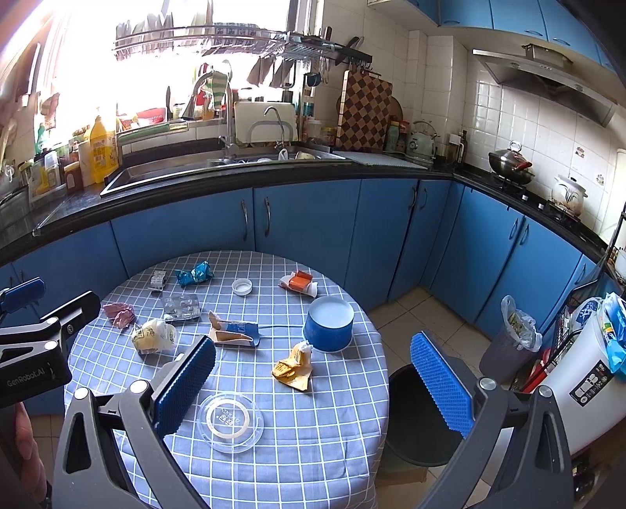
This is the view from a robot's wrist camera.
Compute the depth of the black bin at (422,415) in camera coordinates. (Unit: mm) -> About 479 mm.
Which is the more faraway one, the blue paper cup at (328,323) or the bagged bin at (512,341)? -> The bagged bin.
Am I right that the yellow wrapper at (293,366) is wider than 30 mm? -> Yes.
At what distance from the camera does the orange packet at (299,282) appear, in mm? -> About 445 mm.
